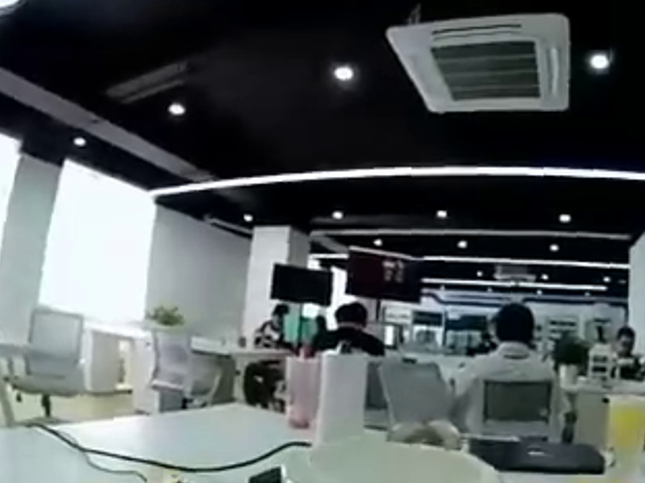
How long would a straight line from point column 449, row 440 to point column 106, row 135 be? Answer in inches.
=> 184.2in
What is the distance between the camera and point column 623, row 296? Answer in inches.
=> 189.0in
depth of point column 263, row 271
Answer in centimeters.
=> 640.7cm
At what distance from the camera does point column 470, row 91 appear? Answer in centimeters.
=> 259.6cm
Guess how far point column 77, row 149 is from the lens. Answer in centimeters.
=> 475.0cm
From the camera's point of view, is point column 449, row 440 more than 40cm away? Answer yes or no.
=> yes
